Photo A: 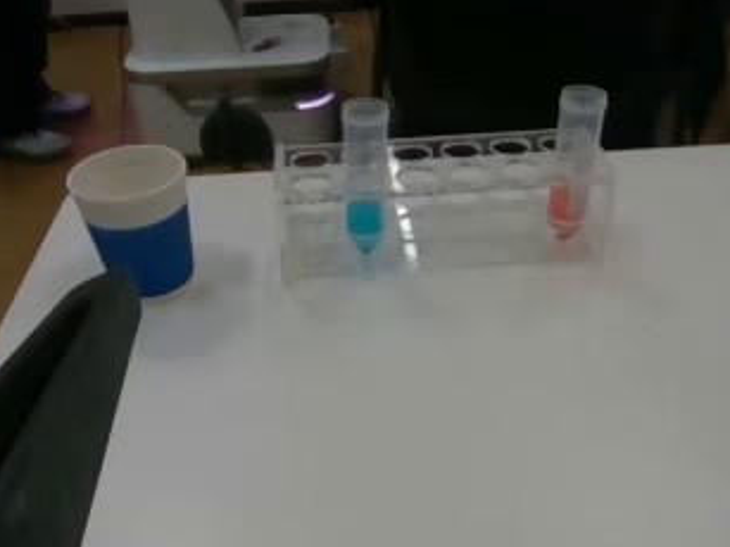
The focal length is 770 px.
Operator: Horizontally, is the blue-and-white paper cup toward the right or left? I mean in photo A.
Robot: Left
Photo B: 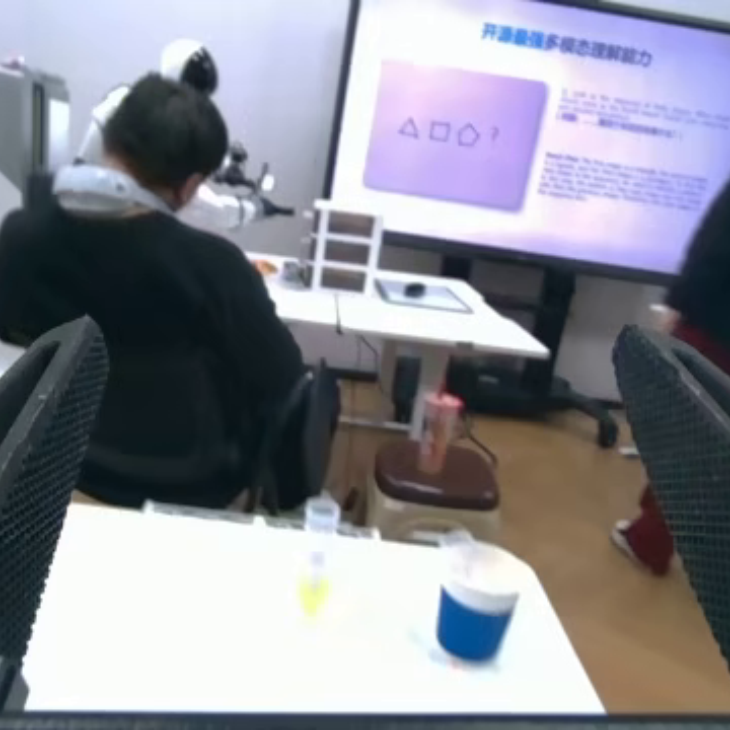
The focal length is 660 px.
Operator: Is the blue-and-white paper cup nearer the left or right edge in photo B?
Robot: Right
